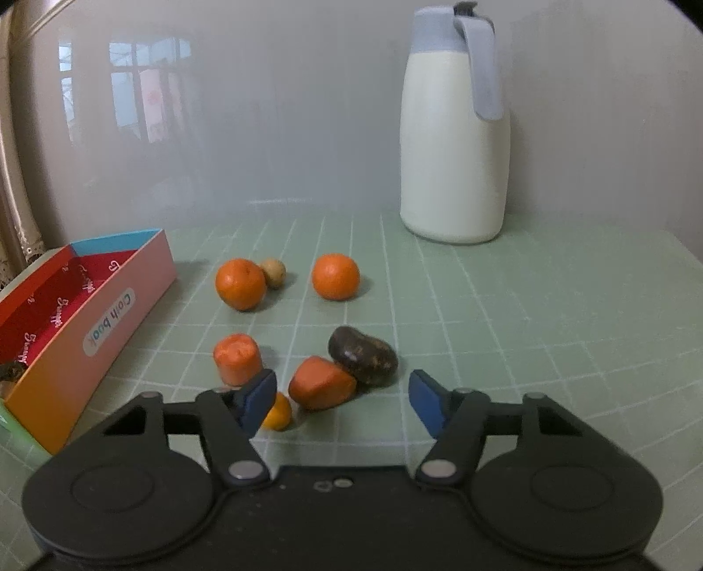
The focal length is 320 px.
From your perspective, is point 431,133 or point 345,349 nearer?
point 345,349

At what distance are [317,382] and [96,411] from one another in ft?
0.537

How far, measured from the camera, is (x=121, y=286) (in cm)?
22.3

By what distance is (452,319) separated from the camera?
238 mm

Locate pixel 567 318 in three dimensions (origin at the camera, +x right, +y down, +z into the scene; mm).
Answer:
(184, 16, 226)

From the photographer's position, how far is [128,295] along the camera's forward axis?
233 mm

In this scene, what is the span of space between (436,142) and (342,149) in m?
0.164

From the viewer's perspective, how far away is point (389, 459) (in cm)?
14.9

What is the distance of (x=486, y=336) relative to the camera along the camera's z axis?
219mm

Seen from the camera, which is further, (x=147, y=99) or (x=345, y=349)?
(x=147, y=99)

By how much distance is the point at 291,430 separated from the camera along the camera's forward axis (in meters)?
0.167

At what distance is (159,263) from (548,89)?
0.539 metres

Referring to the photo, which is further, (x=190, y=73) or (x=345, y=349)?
(x=190, y=73)

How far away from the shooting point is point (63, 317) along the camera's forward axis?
0.860 feet

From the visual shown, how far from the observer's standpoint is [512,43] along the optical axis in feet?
0.980

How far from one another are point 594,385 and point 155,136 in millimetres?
611

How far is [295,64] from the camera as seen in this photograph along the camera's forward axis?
35.1 centimetres

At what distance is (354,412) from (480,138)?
269mm

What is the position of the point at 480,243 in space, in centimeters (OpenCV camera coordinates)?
(15.1, -6.1, 33.9)

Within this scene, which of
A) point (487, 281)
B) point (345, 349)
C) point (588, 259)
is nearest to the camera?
point (345, 349)

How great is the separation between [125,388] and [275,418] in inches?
4.96

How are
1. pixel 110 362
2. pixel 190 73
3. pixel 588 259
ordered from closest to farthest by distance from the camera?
pixel 110 362
pixel 588 259
pixel 190 73

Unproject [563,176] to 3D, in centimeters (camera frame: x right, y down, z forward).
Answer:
(33.1, -18.5, 39.2)
